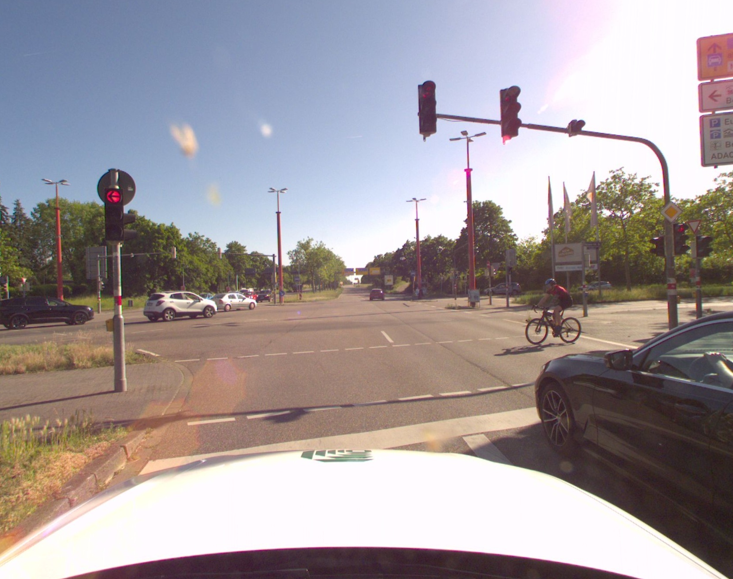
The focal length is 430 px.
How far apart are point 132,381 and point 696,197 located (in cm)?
5586

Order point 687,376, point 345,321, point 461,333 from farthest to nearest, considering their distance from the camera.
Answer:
point 345,321
point 461,333
point 687,376

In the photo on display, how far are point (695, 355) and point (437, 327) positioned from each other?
13.6m

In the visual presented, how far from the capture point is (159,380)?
7361mm

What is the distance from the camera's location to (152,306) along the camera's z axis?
71.4 feet

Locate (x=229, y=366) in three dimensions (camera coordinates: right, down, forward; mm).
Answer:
(-2864, 1582, 8688)

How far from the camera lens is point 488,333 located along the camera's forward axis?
14.4 metres

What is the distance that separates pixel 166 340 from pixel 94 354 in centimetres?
385

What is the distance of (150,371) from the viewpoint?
27.2 ft

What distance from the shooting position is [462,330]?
15.5 metres

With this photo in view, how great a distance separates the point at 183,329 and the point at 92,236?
70457mm

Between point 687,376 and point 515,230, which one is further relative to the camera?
point 515,230

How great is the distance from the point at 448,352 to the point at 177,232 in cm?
6278

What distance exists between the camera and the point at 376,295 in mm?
53339

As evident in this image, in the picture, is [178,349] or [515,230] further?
[515,230]

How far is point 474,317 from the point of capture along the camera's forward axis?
21.0 m

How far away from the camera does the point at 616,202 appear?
36856 millimetres

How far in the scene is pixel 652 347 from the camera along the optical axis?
313 centimetres

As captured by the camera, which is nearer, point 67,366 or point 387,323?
point 67,366

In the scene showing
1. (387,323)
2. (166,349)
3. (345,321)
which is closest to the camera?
(166,349)

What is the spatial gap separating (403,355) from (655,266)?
80.2 meters

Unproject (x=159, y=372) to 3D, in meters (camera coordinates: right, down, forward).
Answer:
(-4.12, 1.62, 8.22)

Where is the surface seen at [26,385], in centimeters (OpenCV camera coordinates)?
(-599, 168, 710)
